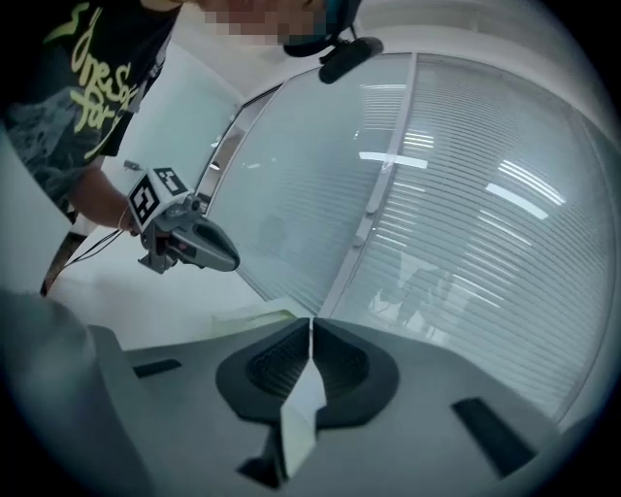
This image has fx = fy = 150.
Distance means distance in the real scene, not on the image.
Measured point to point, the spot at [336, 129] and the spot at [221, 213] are seventy centimetres apart.
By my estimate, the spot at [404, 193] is thirty-four centimetres from the camera.
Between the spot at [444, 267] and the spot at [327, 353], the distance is thirty-seven centimetres.
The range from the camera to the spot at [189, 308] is twenty-five centimetres.
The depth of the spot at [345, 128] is forty-five centimetres.
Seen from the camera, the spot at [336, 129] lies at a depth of forty-six centimetres.
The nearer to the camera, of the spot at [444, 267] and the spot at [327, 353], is the spot at [327, 353].
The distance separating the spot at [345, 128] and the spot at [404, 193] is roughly thirty-three centimetres.
